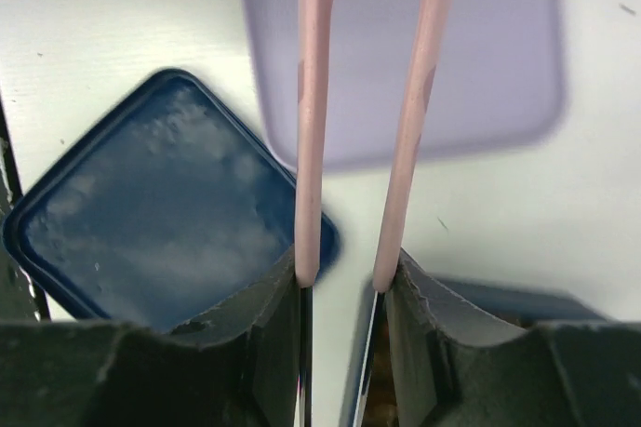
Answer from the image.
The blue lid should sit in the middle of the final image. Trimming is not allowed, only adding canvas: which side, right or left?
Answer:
Left
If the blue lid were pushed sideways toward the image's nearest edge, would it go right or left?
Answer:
Left
